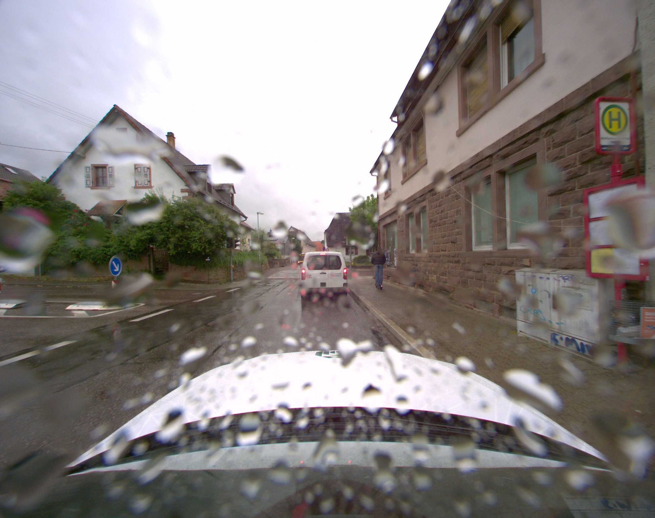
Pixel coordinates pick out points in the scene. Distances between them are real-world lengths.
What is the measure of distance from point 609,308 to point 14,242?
2459cm

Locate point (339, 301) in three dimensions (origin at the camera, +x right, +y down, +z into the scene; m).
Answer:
(0.26, 1.58, 8.82)

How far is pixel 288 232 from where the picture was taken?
240 feet

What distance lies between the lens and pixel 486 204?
585 cm

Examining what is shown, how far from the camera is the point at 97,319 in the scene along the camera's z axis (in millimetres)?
7674

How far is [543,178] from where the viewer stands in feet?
13.3

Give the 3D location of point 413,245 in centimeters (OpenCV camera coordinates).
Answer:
(343, -51, 1031)

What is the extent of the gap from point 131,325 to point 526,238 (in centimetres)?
1120

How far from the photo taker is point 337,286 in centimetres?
896

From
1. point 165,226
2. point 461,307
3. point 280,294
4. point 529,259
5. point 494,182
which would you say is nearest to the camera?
point 529,259

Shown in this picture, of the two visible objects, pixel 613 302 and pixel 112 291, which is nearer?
pixel 613 302

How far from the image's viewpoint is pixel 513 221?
5.02 metres

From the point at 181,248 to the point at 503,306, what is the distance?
51.7 feet

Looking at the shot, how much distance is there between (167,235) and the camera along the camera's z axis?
13.4m

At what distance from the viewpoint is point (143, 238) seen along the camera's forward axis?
1255cm

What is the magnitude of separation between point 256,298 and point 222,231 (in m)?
7.13

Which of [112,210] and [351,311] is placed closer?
[351,311]

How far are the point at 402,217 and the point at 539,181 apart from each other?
6.64m

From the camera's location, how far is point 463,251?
6.32 metres

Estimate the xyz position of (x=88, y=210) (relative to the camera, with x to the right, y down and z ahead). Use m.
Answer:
(-16.46, -3.14, 16.58)

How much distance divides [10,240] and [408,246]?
74.0 feet

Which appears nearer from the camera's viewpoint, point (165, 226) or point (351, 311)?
point (351, 311)

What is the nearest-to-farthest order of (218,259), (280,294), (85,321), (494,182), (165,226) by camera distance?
(494,182) < (85,321) < (280,294) < (165,226) < (218,259)
